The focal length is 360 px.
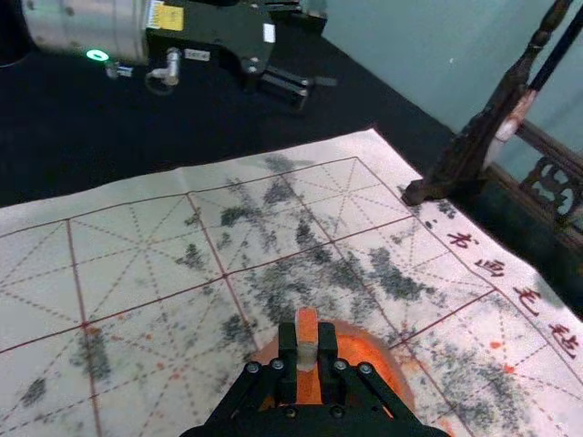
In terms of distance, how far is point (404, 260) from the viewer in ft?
1.021

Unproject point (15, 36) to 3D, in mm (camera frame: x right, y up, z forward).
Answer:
(-193, 128, 250)

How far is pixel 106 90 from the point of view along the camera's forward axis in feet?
1.440

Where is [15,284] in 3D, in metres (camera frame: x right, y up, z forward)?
(-0.193, -0.046, 0.249)

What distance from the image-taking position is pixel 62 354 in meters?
0.221

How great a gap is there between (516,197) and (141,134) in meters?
0.372

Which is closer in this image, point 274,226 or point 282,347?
point 282,347

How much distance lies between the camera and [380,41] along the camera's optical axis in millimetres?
560

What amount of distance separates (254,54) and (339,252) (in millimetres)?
174

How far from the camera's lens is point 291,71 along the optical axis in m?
0.545

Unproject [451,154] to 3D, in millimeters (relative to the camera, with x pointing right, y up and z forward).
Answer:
(151, 60, 332)

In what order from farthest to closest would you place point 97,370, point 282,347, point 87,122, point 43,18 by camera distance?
1. point 87,122
2. point 43,18
3. point 97,370
4. point 282,347

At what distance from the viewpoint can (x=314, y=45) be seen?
0.633m

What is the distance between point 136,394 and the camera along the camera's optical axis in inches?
8.31

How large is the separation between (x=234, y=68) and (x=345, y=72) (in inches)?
13.40

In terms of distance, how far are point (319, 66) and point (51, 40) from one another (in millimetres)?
403

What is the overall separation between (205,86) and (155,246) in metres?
0.273

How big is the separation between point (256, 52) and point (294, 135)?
15.6 cm

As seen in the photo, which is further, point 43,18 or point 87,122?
point 87,122

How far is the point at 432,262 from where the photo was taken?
1.028ft

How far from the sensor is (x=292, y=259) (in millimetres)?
296

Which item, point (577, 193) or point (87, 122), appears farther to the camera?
point (87, 122)

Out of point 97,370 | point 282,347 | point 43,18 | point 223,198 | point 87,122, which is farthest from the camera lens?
point 87,122
